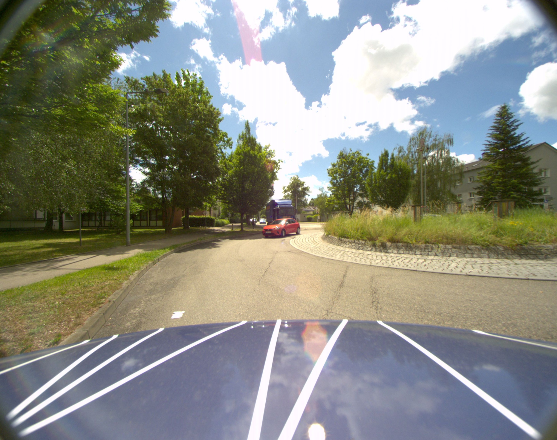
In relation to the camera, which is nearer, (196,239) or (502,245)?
(502,245)

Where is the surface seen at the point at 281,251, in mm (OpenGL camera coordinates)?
(113, -1562, -10274)

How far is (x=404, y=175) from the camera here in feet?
80.7

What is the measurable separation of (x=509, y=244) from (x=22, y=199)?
55.4ft

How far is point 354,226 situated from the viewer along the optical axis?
10.5 metres

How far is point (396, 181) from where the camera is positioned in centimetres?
2435

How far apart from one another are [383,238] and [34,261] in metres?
13.9

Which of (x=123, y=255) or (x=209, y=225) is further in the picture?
(x=209, y=225)

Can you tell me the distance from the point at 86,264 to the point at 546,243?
1598 cm

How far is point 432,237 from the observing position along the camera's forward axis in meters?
7.16

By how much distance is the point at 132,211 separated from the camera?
2471cm

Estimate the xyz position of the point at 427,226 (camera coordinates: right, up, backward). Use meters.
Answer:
(6.94, -0.22, -9.18)

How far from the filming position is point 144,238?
50.4ft

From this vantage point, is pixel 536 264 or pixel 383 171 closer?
pixel 536 264

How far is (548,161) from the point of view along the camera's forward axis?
2982cm

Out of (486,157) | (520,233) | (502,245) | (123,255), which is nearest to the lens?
(502,245)

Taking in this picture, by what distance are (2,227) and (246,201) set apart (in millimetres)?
25379

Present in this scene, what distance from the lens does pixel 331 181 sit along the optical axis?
143ft

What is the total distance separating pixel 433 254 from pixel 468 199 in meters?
40.0

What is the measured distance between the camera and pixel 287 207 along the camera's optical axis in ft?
80.6

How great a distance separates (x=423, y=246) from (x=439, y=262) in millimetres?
882

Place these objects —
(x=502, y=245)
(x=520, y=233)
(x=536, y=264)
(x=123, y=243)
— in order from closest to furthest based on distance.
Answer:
(x=536, y=264), (x=502, y=245), (x=520, y=233), (x=123, y=243)

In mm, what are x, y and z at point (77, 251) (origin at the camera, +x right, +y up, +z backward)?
(-9742, -1421, -9420)
